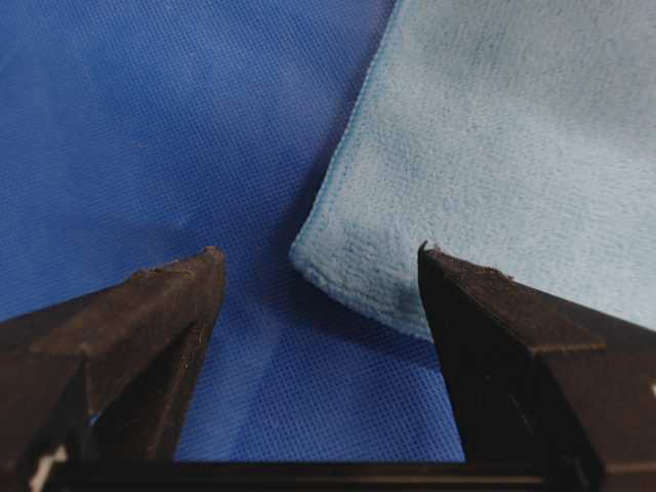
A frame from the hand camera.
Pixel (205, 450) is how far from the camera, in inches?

6.2 in

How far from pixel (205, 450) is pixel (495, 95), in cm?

11.7 cm

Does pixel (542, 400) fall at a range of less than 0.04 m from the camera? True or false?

False

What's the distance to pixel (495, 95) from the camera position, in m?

0.173 m

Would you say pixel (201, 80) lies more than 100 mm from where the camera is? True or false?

True

